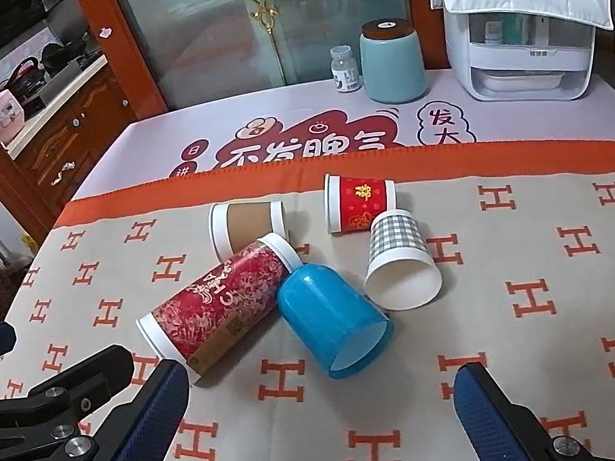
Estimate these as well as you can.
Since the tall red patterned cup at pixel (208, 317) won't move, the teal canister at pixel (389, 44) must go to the left in the image to meet it.
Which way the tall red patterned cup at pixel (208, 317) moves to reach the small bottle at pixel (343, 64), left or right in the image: right.
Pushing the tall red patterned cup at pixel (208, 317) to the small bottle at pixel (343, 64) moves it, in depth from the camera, farther
